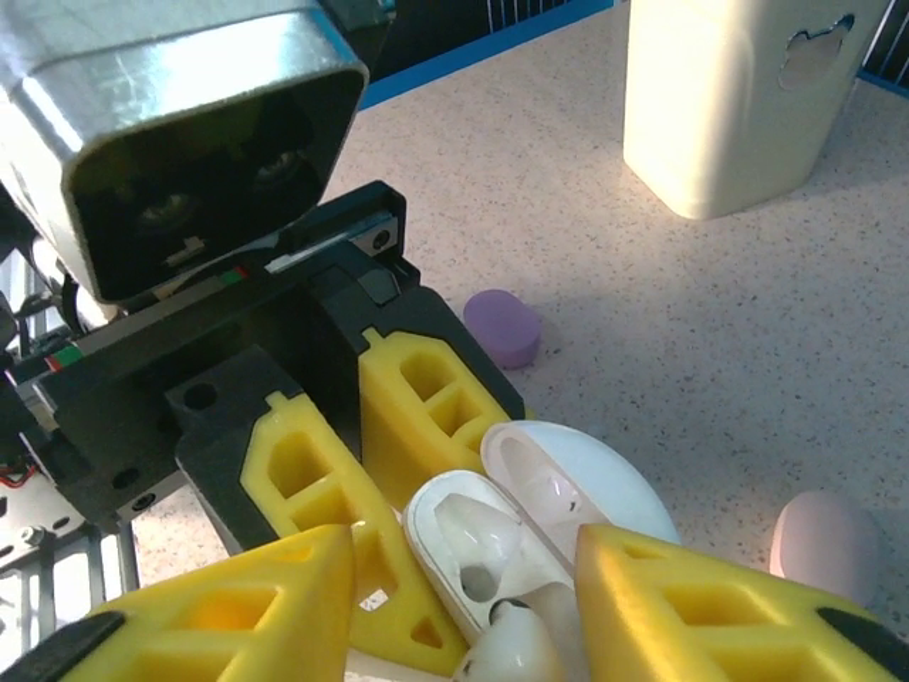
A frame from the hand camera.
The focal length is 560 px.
If the arm must stay on the far side of the lilac stub at [500, 327] from the pale pink stub at [824, 546], which side of the lilac stub at [500, 327] should it be on, left or right? Format: JSON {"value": "left"}
Explaining to a person looking back at the camera: is the pale pink stub at [824, 546] on their left or right relative to the lilac stub at [500, 327]? Format: JSON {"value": "left"}
If the image is revealed gradually from the bottom up, which of the pale pink stub at [824, 546] or the lilac stub at [500, 327] appears first? Format: JSON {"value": "the pale pink stub"}
